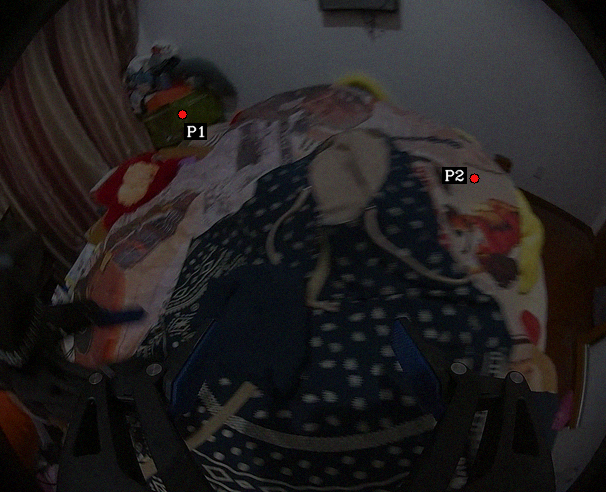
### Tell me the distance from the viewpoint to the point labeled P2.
33.2 cm

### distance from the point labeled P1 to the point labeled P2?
155.7 cm

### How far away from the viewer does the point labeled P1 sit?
113.3 cm

